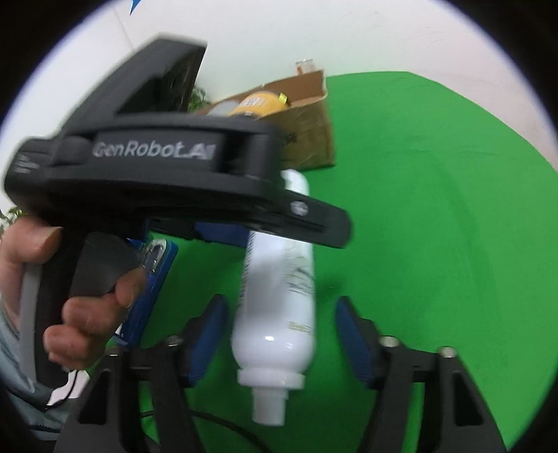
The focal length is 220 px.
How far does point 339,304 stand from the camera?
11.4 centimetres

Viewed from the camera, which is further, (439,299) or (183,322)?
(183,322)

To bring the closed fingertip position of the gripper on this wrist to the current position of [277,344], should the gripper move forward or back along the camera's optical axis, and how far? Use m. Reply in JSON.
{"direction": "back", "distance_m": 0.042}

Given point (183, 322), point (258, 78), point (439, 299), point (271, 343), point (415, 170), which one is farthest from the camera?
point (258, 78)

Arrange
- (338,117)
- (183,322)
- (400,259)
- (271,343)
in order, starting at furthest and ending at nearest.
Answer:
(338,117), (183,322), (400,259), (271,343)

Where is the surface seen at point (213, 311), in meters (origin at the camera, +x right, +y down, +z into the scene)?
(-0.034, 0.037, 0.100)

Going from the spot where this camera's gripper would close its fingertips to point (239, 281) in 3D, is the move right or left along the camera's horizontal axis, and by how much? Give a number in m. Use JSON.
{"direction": "left", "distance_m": 0.035}

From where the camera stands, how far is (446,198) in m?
0.155

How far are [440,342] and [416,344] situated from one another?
1.8 cm

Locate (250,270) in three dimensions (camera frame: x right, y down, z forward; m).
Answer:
(-0.017, 0.018, 0.119)

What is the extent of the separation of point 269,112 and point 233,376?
260mm

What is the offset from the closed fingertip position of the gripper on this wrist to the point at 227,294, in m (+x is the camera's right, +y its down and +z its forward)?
(-0.044, 0.010, 0.039)

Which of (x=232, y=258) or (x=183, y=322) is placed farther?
(x=232, y=258)

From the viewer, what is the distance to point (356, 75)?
25.48 inches

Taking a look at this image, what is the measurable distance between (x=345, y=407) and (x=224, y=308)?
94 millimetres

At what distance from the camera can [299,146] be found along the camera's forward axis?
0.704ft

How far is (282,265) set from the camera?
0.374 feet

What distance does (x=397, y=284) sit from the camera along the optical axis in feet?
0.422

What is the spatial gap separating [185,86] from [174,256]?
0.187 metres

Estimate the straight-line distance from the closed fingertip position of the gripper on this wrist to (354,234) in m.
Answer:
0.081

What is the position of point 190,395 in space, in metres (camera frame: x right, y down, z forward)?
(-0.067, 0.119, 0.117)

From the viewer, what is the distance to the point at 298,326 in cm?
9.5

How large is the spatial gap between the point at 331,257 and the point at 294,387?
0.332 ft

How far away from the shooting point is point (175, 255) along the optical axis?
0.220 meters

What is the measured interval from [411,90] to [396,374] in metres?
0.628

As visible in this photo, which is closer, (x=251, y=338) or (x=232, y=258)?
(x=251, y=338)

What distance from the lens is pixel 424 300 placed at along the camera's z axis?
0.373 ft
